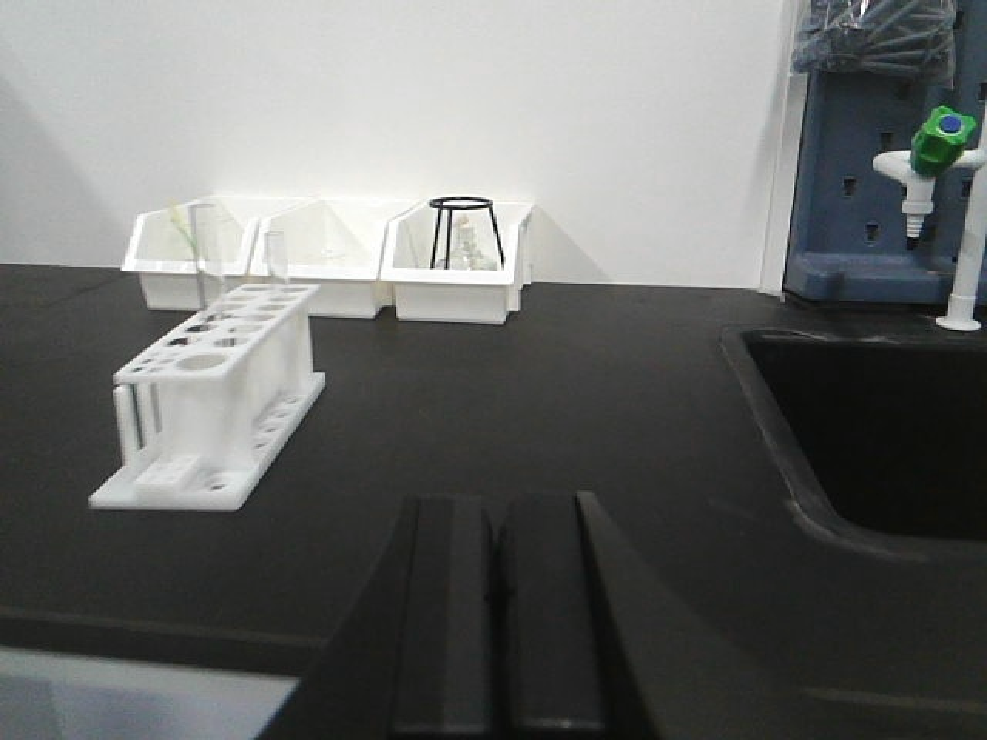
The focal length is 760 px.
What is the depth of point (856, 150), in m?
0.960
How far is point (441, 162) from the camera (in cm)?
107.2
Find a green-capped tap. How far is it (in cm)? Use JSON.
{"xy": [941, 139], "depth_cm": 64.5}
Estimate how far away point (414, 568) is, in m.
0.099
